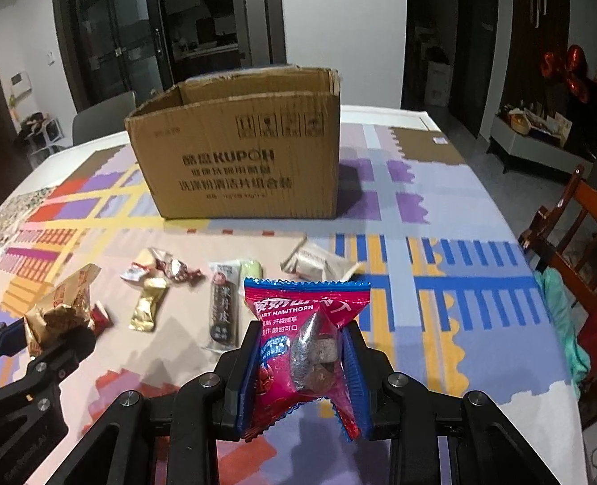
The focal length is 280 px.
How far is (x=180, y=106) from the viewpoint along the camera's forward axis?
0.352m

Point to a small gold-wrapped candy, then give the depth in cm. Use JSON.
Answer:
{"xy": [148, 308], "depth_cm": 24.0}

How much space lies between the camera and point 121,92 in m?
1.412

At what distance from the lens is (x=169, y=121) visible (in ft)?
0.786

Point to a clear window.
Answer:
(305, 339)

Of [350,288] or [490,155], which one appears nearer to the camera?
[350,288]

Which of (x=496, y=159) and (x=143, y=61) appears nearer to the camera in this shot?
(x=143, y=61)

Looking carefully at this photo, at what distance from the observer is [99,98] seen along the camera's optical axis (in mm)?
1430

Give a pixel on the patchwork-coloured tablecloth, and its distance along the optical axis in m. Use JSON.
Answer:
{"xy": [455, 214], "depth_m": 0.319}

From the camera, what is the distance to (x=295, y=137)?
0.247 m

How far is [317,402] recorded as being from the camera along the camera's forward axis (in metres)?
0.181

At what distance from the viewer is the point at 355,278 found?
26.2 centimetres

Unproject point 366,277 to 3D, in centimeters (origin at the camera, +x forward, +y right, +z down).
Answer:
(26.2, 6.6, 3.4)

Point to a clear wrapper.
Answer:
(224, 308)

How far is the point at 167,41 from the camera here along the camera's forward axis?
1.187 m

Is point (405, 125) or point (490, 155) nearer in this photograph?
point (405, 125)

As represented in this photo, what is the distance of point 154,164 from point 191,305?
0.543 ft

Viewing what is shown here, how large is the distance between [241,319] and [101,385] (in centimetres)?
16.1

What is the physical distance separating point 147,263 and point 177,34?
13.406ft

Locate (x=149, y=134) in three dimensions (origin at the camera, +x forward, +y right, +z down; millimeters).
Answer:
(251, -161, -118)

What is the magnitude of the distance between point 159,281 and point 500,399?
1.143 ft
